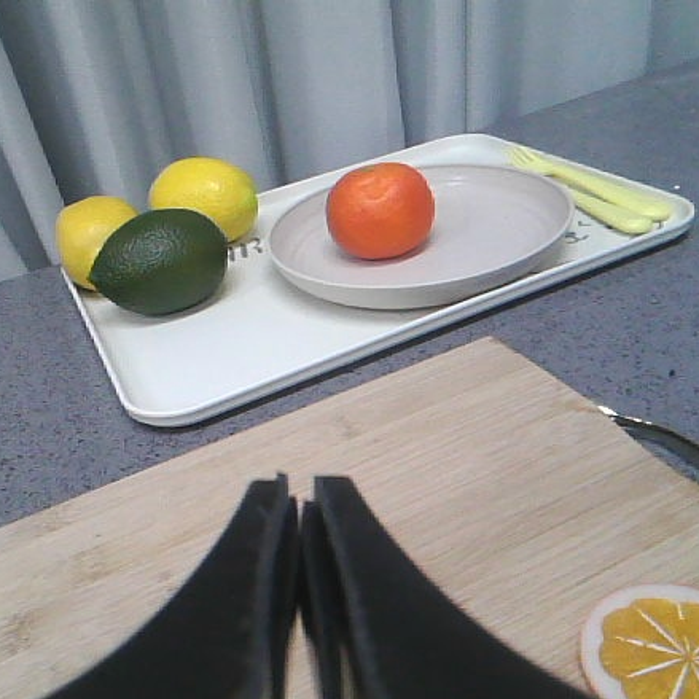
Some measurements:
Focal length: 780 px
From what you can see, is the orange at (381,207) narrow enough to fit between fingers opened to 16 cm? Reply YES or NO.
YES

Considering the location of the plate at (500,223), what displacement along the camera's left/right, up/down and forward/back would the orange at (381,207) need to reach it?
9.0 cm right, 0.1 cm down, 6.0 cm forward

From the camera's view, does the tray at (187,367) sit to the right or to the left of the wooden cutting board at (526,502)?
left

Against the orange at (381,207), is the wooden cutting board at (526,502) farther from or nearer to the camera? Reply farther or closer.
closer

For moving the orange at (381,207) to the wooden cutting board at (526,502), state the direction in the image: up or down.
down

Would you say the tray at (187,367) is farther from the viewer than the wooden cutting board at (526,502), or closer to the viewer?
farther

In the image, is the wooden cutting board at (526,502) up or down from the tray at (187,367)?
down

